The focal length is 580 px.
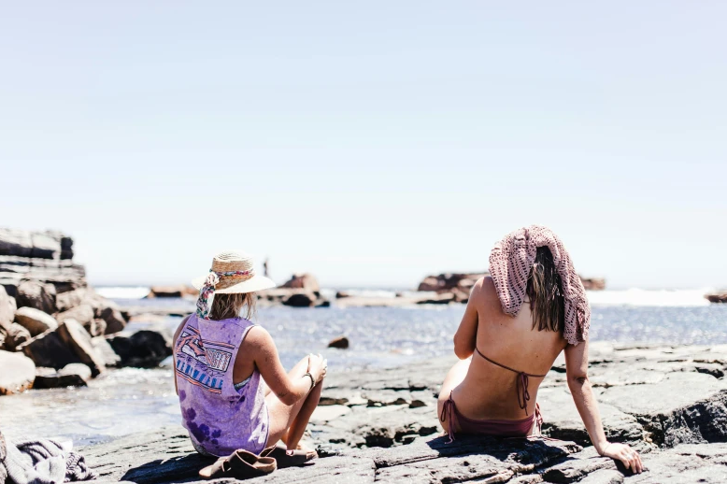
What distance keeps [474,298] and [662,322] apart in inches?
1439

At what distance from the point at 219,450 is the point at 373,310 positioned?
137 feet

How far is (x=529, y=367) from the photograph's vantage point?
146 inches

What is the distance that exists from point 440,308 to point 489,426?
46.9 meters

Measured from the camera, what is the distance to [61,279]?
50.8 feet

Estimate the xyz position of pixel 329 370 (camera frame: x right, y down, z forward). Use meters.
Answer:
(-0.80, 3.04, 13.73)

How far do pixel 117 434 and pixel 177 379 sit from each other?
14.4ft

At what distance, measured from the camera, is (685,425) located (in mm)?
4858

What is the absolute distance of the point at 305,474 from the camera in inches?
133

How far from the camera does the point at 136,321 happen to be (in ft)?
88.3

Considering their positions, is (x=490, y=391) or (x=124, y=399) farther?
(x=124, y=399)

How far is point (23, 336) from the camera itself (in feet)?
36.5

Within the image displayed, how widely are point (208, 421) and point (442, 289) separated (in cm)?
7498

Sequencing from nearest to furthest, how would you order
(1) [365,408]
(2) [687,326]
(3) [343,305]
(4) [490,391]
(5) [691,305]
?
(4) [490,391]
(1) [365,408]
(2) [687,326]
(3) [343,305]
(5) [691,305]

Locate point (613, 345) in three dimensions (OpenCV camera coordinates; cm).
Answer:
(433, 179, 1006)

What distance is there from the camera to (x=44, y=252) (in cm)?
1545

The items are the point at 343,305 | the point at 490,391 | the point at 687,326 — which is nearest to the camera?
the point at 490,391

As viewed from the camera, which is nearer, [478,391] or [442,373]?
[478,391]

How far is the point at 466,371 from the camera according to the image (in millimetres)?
4103

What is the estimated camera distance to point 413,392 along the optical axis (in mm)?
8230

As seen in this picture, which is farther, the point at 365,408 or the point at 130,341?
the point at 130,341

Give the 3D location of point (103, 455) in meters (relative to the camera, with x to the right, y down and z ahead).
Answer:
(-2.00, 1.64, 4.46)

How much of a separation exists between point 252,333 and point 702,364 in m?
5.51
